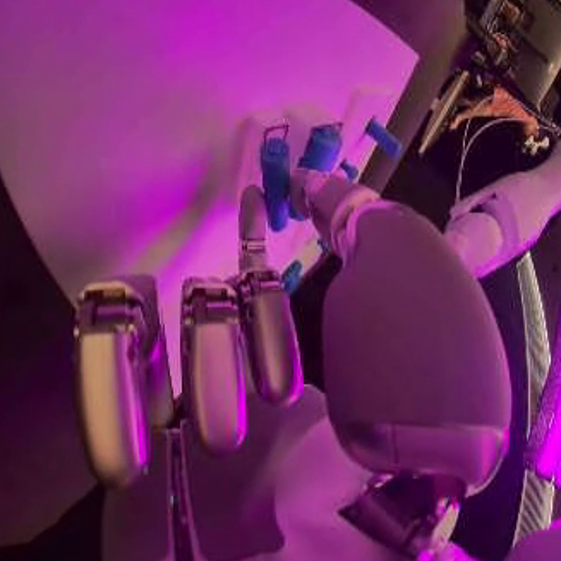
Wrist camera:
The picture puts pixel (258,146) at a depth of 5 in.
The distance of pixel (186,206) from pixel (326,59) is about 5 in.
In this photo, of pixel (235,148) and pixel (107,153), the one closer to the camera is pixel (107,153).
